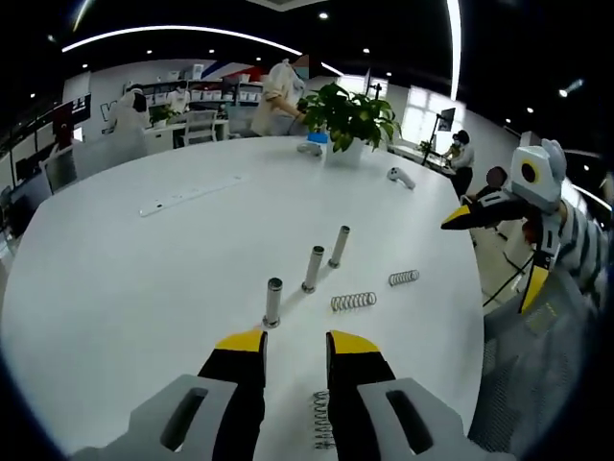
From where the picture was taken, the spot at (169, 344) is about six inches away.
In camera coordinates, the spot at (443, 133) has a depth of eighty-four inches.
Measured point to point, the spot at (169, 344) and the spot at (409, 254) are fourteen inches apart.
